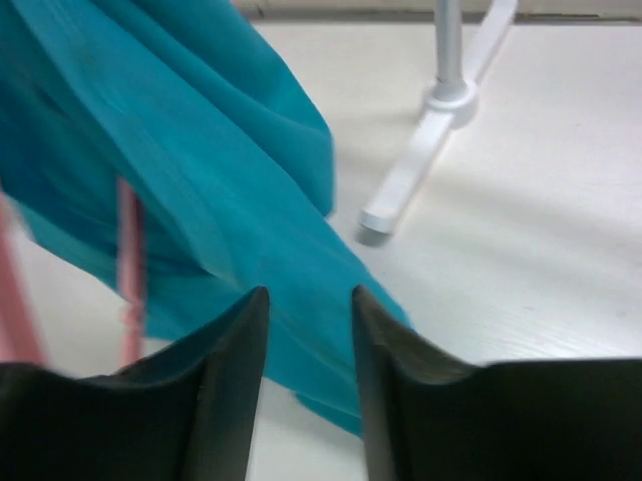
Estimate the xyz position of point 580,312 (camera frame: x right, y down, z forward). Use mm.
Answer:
(189, 50, 288)

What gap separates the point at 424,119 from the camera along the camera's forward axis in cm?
41.6

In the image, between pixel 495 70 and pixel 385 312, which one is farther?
pixel 495 70

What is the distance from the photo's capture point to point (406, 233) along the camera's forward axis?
0.372 meters

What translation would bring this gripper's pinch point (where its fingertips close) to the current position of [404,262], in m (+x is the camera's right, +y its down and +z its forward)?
(0.078, -0.002, 0.206)

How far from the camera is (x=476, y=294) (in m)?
0.319

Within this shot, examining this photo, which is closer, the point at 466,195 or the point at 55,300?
the point at 466,195

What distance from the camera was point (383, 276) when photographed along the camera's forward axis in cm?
35.4

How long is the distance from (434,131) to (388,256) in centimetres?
14.2

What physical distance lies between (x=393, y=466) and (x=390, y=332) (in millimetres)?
33

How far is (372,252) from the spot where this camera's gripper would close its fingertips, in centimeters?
22.9

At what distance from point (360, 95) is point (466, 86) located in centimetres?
14.5

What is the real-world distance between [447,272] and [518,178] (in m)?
0.117

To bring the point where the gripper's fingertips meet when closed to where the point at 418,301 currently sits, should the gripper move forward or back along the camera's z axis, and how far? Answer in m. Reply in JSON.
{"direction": "forward", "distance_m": 0.182}

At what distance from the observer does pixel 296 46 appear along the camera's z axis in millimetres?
629

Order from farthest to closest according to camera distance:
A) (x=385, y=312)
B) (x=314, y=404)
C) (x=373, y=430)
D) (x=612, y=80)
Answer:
(x=612, y=80) > (x=314, y=404) > (x=385, y=312) > (x=373, y=430)

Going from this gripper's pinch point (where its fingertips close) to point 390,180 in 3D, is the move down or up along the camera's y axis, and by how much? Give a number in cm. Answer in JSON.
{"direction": "up", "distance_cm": 8.0}

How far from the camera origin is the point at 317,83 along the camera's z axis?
0.553 meters

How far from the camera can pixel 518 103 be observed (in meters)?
0.419

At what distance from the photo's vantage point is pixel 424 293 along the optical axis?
0.334 meters

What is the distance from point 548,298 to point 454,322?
0.072 m

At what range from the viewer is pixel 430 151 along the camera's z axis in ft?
1.282

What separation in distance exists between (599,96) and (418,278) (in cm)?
26.5

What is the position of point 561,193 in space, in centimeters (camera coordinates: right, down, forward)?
(20.9, -4.3, 34.4)

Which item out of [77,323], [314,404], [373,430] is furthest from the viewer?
[77,323]

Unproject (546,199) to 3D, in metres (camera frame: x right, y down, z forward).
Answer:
(0.196, -0.038, 0.346)

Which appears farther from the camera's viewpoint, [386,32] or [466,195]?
[386,32]
